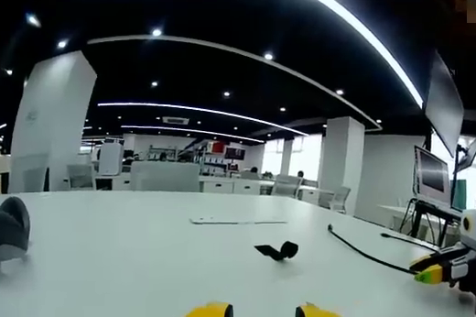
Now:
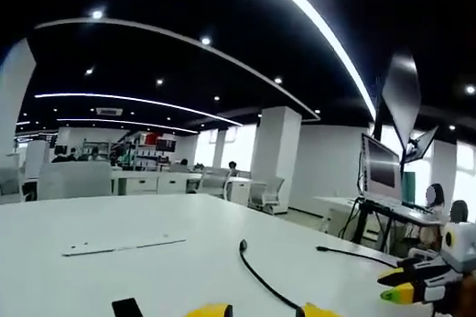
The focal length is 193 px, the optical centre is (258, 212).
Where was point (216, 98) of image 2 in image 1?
[282, 109]
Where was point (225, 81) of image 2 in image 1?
[289, 93]
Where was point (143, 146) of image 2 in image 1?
[210, 153]
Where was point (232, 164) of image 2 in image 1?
[300, 173]
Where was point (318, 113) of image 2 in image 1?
[379, 122]
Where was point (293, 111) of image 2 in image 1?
[356, 121]
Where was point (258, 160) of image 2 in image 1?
[325, 170]
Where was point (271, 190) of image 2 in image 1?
[338, 199]
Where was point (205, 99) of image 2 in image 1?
[271, 110]
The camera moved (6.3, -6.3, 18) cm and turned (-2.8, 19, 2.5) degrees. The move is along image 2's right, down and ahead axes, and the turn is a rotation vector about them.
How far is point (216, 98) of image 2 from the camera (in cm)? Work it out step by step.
In image 1: (282, 109)
Lens distortion: too large to triangulate
Depth ≈ 412.5 cm
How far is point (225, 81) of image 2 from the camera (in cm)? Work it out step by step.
In image 1: (289, 93)
Lens distortion: too large to triangulate
Depth ≈ 323.0 cm
